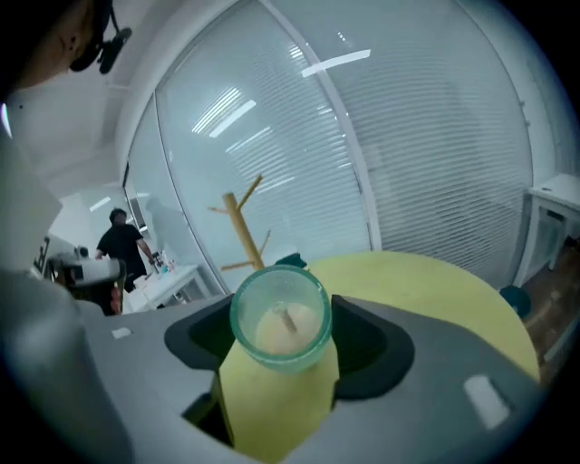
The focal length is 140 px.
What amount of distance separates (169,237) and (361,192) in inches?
62.27

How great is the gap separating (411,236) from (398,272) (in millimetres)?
215

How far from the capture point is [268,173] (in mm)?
565

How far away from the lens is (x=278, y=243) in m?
0.677

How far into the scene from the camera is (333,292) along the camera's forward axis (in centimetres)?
37.5

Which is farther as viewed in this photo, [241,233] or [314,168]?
[314,168]

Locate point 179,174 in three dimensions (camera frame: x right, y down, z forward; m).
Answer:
(-0.749, -0.380, 0.743)

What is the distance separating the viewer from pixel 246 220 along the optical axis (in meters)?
0.692

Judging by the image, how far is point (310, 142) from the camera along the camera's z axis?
0.465 m

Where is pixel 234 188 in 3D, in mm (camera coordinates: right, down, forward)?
(-281, -213, 645)

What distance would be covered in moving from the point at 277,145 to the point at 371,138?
355mm

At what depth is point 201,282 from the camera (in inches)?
40.63

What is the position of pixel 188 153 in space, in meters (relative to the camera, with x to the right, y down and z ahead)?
(-0.619, -0.470, 0.659)

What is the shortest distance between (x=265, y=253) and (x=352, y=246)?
0.445 meters

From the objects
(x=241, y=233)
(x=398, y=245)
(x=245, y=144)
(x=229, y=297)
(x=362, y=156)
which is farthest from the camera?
(x=245, y=144)

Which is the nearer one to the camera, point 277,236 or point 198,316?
point 198,316

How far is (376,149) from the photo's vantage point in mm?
384

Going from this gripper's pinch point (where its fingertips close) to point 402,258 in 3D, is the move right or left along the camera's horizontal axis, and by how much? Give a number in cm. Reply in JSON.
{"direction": "right", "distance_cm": 38.1}

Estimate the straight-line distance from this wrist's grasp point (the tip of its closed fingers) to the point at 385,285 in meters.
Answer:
0.357

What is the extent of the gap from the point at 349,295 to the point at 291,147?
557 millimetres

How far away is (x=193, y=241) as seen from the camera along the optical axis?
93.1 cm

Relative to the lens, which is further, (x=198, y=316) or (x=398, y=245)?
(x=398, y=245)

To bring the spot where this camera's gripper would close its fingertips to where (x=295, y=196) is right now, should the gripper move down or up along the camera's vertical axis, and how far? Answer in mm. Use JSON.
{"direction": "up", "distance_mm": 196}

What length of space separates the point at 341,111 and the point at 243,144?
1.409ft

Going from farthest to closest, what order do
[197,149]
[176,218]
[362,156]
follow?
1. [176,218]
2. [197,149]
3. [362,156]

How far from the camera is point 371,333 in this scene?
5.0 cm

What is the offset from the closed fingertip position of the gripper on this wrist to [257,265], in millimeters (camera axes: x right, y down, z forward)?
(-51, 11, 132)
